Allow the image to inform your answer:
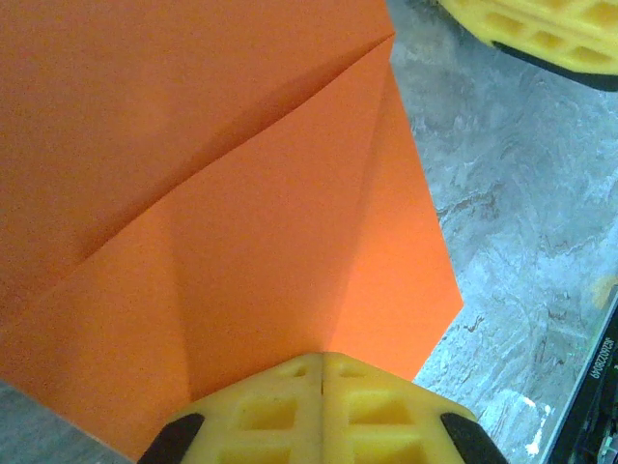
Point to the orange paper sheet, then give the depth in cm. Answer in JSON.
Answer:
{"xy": [241, 193], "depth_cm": 7.3}

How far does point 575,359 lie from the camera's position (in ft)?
0.849

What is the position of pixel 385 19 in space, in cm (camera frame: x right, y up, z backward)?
(1.8, 5.4, -9.6)

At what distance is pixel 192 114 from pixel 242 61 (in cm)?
1.5

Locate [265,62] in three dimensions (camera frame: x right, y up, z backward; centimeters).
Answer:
(-1.0, 3.4, -7.6)

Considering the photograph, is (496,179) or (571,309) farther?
(571,309)

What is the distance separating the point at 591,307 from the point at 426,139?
0.802 feet

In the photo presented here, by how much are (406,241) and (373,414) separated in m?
0.052

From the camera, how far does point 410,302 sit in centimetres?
11.5

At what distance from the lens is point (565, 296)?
22.6 cm

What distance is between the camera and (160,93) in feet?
0.208

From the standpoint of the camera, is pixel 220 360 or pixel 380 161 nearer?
pixel 220 360

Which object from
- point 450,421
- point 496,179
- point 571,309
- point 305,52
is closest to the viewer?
point 450,421

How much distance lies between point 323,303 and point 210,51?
58mm

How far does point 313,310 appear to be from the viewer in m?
0.089

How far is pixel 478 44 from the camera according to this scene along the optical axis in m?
0.127

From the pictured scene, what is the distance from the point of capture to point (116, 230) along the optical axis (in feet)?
0.199

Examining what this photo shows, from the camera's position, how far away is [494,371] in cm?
17.0
